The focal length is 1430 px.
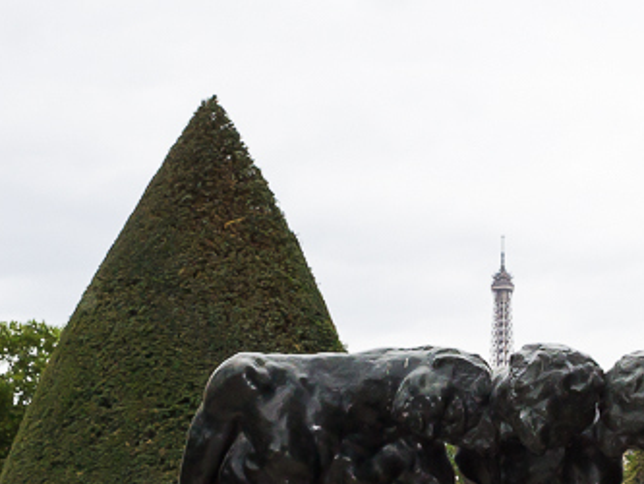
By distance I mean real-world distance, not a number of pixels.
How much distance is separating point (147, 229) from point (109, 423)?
1069 mm

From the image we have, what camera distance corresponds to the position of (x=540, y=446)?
402 centimetres

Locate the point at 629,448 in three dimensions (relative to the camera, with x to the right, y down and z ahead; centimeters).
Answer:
(91, 61, 415)

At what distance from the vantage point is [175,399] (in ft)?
23.5

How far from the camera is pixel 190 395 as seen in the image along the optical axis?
23.6 ft

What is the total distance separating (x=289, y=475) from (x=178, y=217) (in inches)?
134

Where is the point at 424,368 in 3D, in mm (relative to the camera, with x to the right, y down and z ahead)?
(307, 382, 4295)

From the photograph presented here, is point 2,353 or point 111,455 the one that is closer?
point 111,455

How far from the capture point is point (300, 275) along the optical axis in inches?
300

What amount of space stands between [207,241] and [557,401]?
3.78 m

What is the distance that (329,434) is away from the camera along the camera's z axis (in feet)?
14.3

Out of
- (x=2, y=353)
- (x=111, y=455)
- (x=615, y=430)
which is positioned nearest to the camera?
(x=615, y=430)

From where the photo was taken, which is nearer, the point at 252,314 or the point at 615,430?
the point at 615,430

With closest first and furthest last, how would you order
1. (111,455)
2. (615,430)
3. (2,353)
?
(615,430) < (111,455) < (2,353)

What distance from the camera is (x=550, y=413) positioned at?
157 inches

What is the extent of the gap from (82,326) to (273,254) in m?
1.04

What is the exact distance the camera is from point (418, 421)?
166 inches

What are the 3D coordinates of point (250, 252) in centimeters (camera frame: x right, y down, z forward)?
(-37, 6, 754)

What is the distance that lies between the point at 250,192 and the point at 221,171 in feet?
0.62

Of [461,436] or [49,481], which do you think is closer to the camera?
[461,436]

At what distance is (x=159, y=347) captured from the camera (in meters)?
7.30

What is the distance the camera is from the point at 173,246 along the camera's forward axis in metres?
7.55

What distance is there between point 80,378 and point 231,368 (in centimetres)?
300
